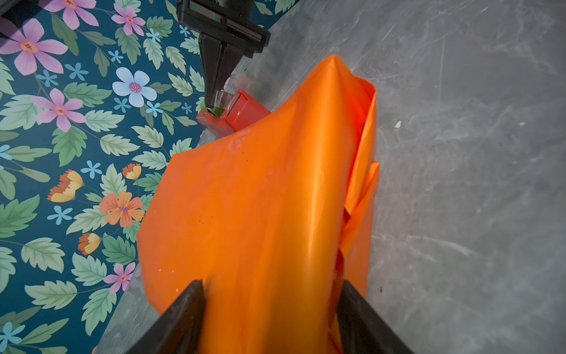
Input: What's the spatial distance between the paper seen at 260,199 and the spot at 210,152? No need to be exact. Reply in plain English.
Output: The distance of the paper seen at 260,199 from the spot at 210,152 is about 4 inches.
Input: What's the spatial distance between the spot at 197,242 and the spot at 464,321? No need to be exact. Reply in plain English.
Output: The distance of the spot at 197,242 from the spot at 464,321 is about 6 inches.
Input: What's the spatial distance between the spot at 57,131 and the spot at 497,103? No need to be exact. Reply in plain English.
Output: The distance of the spot at 57,131 from the spot at 497,103 is about 25 inches.
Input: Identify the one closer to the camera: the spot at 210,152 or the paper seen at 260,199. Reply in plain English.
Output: Of the paper seen at 260,199 and the spot at 210,152, the one nearer the lens is the paper seen at 260,199.
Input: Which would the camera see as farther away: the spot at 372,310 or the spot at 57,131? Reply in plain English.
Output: As for the spot at 372,310 and the spot at 57,131, the farther away is the spot at 57,131.
